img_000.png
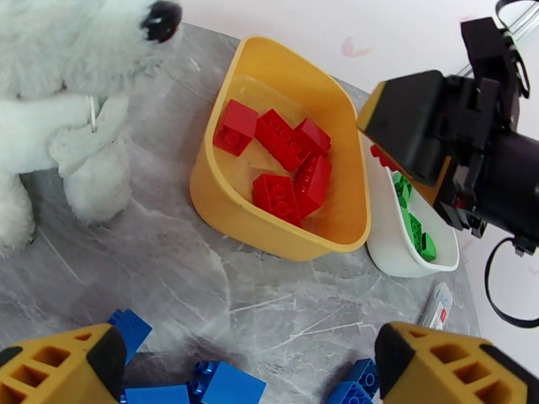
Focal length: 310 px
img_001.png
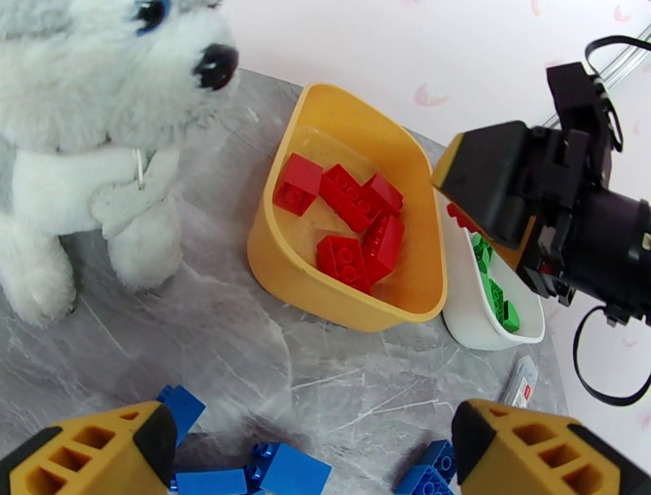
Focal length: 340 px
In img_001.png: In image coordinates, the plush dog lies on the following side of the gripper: left.
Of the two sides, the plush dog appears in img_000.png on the left.
